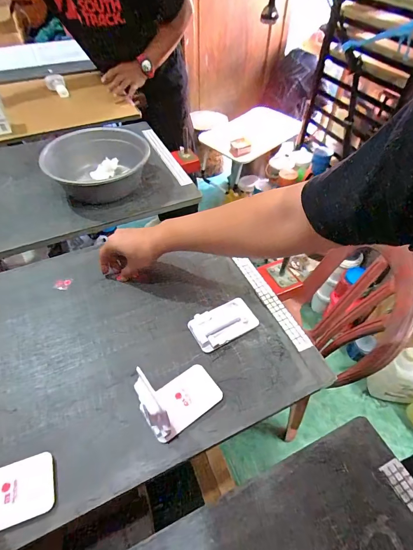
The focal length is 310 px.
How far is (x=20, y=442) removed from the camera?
42.5cm

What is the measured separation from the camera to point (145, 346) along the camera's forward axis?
20.35 inches

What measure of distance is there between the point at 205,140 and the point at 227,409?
1.766 m

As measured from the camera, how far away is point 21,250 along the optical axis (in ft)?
2.168

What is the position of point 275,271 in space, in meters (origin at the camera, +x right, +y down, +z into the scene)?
(0.142, -0.006, 0.640)

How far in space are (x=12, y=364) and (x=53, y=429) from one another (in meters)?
0.136

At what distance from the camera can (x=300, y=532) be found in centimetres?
36.7

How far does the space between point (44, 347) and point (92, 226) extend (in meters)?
0.292

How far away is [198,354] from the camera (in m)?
0.510

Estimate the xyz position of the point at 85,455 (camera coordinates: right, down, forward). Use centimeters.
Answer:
(-16.0, 23.8, 41.4)

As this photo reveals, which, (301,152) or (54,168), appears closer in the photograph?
(54,168)

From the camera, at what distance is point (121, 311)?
559 millimetres

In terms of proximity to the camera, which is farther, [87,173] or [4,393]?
[87,173]

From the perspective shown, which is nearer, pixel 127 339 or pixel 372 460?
pixel 372 460

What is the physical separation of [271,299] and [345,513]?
319 millimetres

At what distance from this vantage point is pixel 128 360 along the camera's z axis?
0.499 m

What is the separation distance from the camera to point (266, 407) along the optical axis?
459 mm

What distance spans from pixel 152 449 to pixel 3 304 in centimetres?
36.5

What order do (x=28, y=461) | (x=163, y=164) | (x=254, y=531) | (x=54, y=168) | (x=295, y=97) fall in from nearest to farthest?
(x=254, y=531), (x=28, y=461), (x=54, y=168), (x=163, y=164), (x=295, y=97)

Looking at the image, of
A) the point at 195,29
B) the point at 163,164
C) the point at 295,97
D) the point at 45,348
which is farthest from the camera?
the point at 295,97

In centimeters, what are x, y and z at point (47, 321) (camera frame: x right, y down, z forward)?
(-27.6, 8.1, 54.4)

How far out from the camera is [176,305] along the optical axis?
0.565 metres

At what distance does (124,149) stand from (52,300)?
1.512 ft
